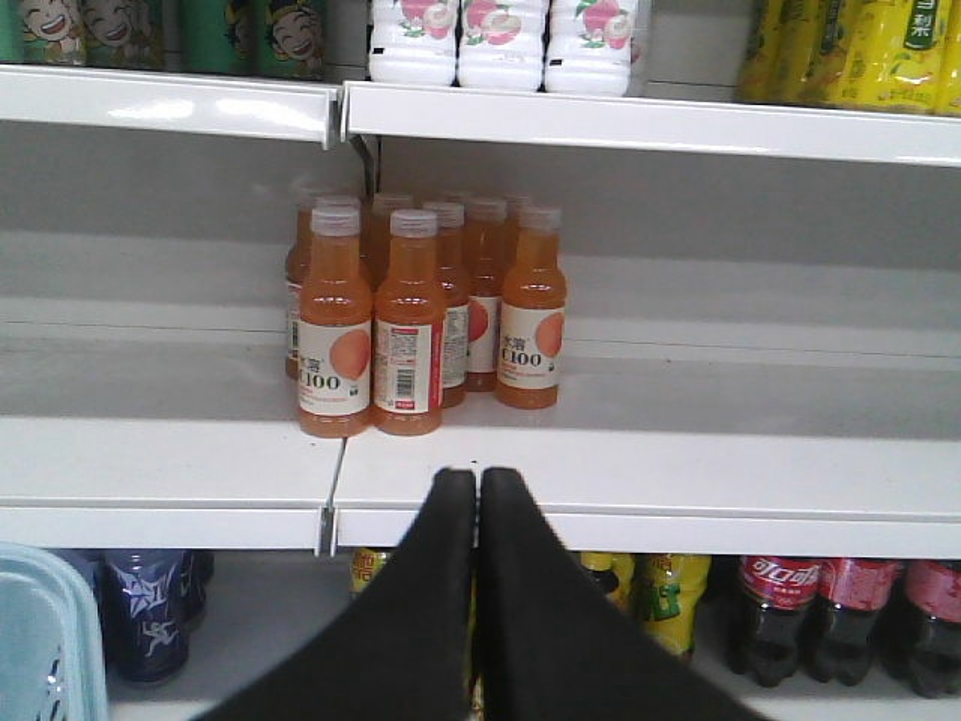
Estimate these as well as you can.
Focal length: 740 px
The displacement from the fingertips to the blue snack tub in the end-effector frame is one hundred ninety-six millimetres to the left, one hundred ninety millimetres down and one hundred seventy-two millimetres forward.
